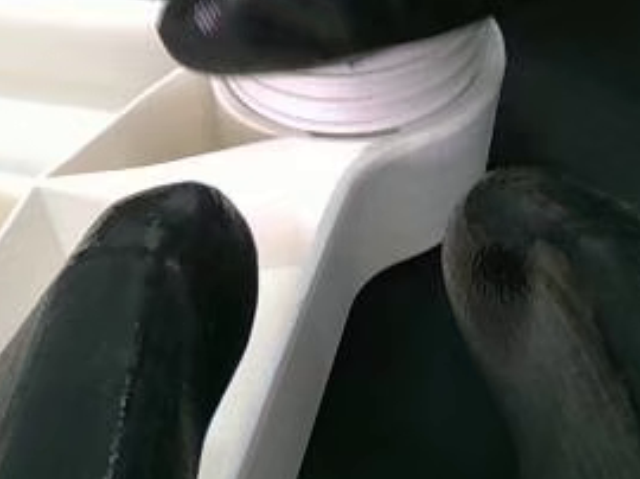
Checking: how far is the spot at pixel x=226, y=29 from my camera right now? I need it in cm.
14.1 centimetres

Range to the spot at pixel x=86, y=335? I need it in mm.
68 millimetres

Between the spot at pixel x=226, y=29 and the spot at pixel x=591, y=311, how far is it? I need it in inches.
3.4 inches

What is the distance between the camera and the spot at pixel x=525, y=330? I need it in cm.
8.3 centimetres

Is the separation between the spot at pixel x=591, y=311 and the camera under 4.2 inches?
yes

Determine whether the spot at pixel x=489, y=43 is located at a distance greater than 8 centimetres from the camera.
yes

